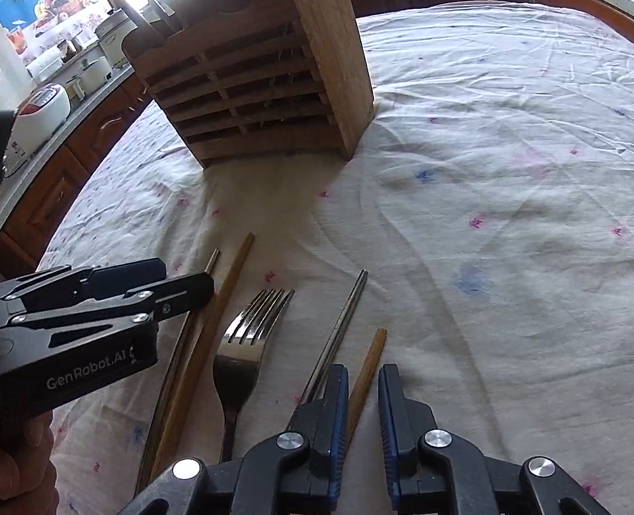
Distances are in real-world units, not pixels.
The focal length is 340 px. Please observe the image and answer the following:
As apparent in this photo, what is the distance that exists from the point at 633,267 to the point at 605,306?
0.096 feet

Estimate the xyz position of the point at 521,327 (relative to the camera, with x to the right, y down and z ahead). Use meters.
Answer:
(0.078, 0.026, 0.113)

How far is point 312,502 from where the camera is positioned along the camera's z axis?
59mm

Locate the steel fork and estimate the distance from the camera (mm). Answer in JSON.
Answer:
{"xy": [242, 350], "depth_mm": 135}

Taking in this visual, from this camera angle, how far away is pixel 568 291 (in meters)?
0.112

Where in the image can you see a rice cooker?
(37, 124)

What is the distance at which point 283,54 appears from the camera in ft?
0.536

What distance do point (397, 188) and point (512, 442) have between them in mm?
138

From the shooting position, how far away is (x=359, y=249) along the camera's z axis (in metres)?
0.164

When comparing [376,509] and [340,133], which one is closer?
[376,509]

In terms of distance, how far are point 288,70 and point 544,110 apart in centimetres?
17.3

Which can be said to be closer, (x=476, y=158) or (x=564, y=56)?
(x=476, y=158)

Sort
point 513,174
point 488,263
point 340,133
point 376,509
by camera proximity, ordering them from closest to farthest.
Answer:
1. point 376,509
2. point 488,263
3. point 513,174
4. point 340,133

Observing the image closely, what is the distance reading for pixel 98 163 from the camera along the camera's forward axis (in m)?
1.001

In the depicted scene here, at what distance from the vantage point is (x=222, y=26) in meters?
0.156

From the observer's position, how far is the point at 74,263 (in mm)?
283

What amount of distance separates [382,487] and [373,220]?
124mm

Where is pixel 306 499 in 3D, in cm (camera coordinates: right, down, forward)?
(-0.4, 5.1, 5.9)

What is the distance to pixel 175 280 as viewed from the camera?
0.159 metres
